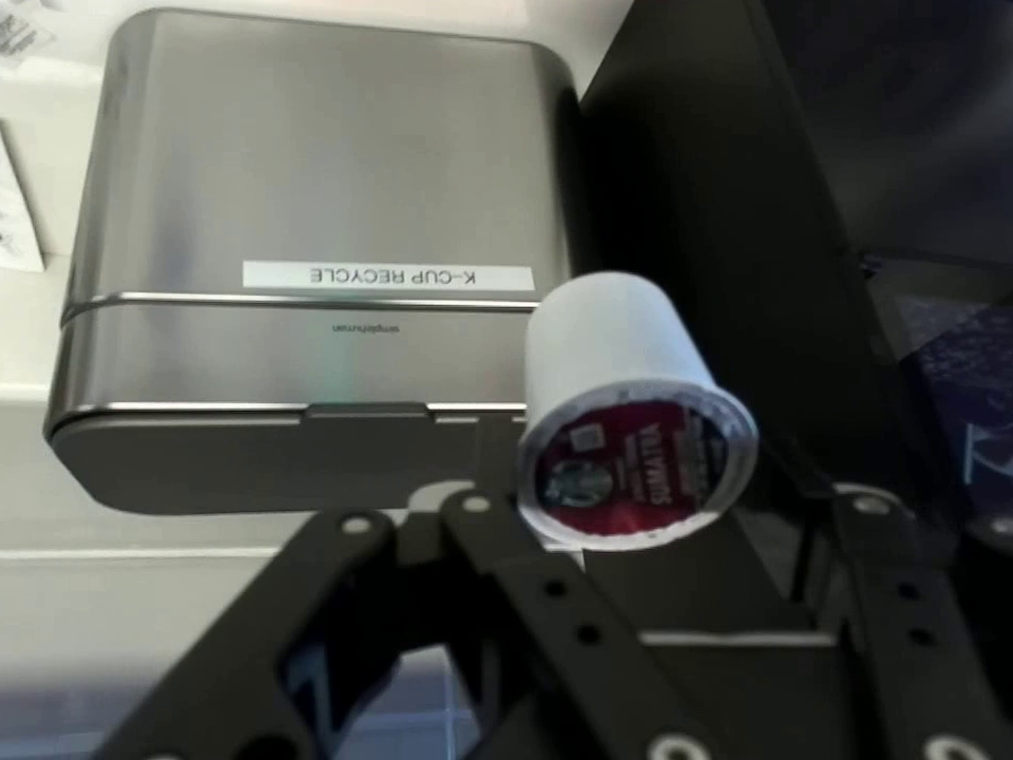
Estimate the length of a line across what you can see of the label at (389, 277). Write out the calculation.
Physical span ≈ 11.9 cm
Endpoints: (242, 274), (533, 280)
Span in pixels = √((533 - 242)² + (280 - 274)²) = 291 px
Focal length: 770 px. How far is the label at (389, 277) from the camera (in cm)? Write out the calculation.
Distance = focal length · physical span / span in pixels = 770 · 11.9 / 291 = 31.5 cm
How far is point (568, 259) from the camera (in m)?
0.34
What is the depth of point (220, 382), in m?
0.28
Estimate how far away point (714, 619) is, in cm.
28.7
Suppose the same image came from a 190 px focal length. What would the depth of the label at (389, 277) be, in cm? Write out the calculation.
Distance = focal length · physical span / span in pixels = 190 · 11.9 / 291 = 7.8 cm
